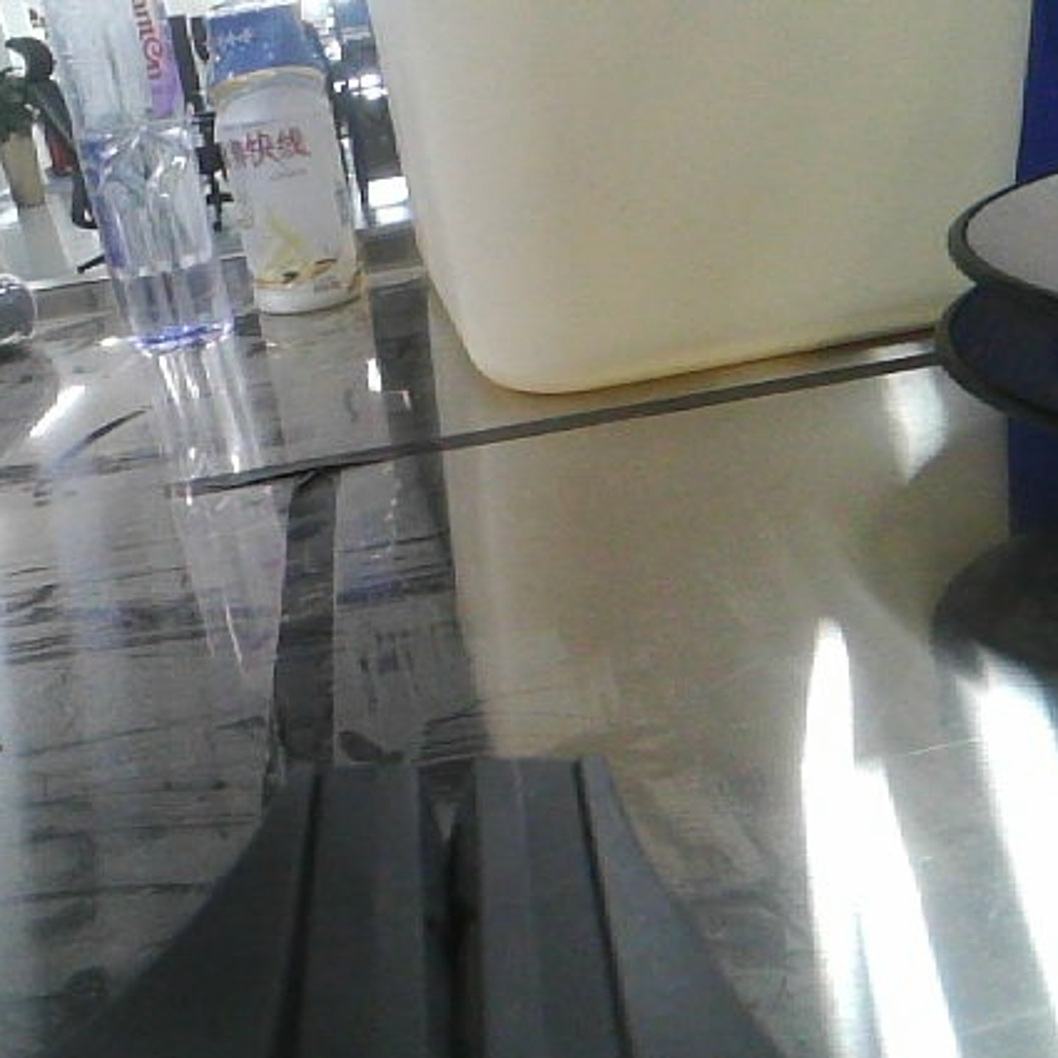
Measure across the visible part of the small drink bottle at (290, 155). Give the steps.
Real span ≈ 6.3 cm
Edge pixels: (228, 168), (340, 145)
Span in the image = √((340 − 228)² + (168 − 145)²) = 114 px
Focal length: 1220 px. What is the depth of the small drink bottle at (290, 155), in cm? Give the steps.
Depth = focal length × real span ÷ span in the image = 1220 × 6.3 ÷ 114 = 67.4 cm
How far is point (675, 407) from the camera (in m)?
0.46
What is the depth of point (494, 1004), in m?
0.08
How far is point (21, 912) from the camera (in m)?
0.25
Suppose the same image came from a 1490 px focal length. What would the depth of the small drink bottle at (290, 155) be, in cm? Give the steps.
Depth = focal length × real span ÷ span in the image = 1490 × 6.3 ÷ 114 = 82.3 cm
